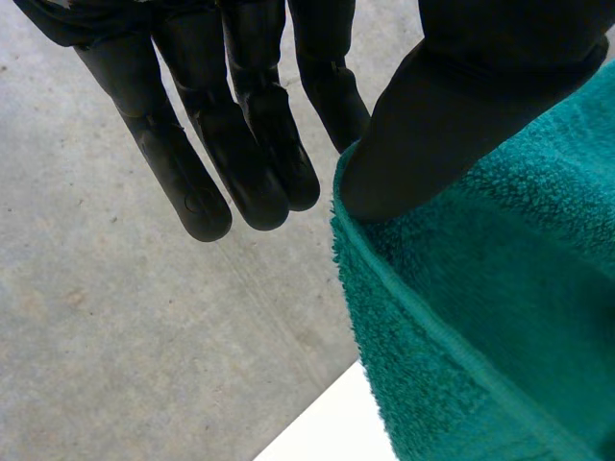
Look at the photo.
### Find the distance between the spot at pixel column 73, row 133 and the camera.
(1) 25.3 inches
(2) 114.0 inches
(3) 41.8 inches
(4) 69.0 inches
1

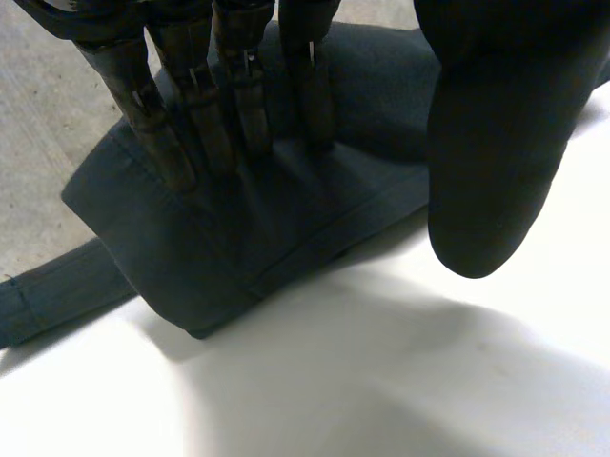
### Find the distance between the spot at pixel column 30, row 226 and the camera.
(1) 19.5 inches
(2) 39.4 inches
1

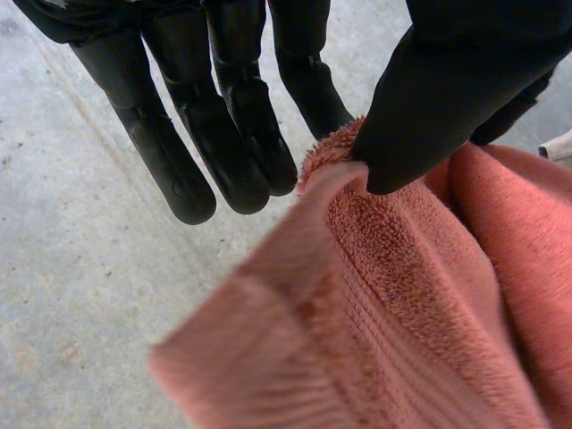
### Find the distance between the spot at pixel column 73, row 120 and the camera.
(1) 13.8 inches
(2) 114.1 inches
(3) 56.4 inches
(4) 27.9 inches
4

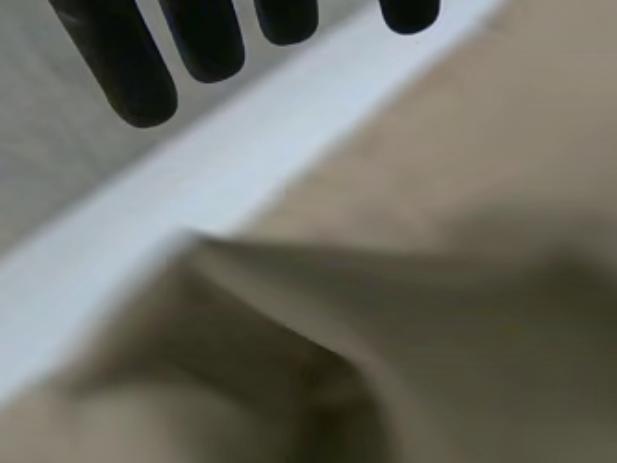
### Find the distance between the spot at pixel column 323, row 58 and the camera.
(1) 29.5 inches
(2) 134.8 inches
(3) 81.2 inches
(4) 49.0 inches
1

